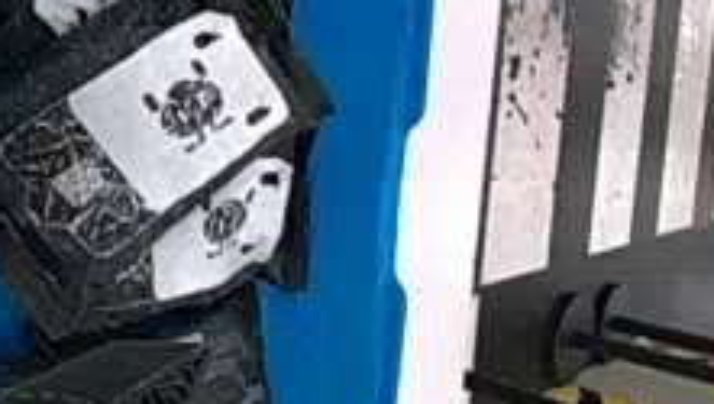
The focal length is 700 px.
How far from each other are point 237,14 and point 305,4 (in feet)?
0.26

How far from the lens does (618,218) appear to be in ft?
8.87

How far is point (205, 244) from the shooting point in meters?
0.31

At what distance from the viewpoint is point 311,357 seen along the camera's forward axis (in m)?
0.37

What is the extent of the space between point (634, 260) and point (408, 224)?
2.69 meters

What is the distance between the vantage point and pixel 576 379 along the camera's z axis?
255.6cm

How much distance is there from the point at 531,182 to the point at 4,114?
1995 millimetres

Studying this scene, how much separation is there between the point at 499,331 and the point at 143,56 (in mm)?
1980

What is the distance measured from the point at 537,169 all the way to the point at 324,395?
1882mm

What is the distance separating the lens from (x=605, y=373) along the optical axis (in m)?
2.62

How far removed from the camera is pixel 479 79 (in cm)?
50.7

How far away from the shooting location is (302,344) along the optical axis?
0.37 metres

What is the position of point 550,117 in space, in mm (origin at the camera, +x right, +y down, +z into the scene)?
(619, -267, 2157)

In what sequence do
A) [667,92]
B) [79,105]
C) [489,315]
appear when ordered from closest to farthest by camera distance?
1. [79,105]
2. [489,315]
3. [667,92]

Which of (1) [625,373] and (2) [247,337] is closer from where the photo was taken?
(2) [247,337]

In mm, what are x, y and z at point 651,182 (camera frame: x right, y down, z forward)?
(1288, -81, 2916)

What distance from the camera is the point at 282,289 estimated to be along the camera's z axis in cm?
35.7

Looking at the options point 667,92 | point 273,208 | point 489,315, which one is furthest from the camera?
point 667,92

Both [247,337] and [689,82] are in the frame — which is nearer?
[247,337]

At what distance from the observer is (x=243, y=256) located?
0.33m

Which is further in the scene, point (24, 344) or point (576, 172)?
point (576, 172)

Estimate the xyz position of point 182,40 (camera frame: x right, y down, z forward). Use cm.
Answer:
(-6.2, -5.9, 26.4)

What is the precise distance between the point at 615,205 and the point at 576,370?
650mm
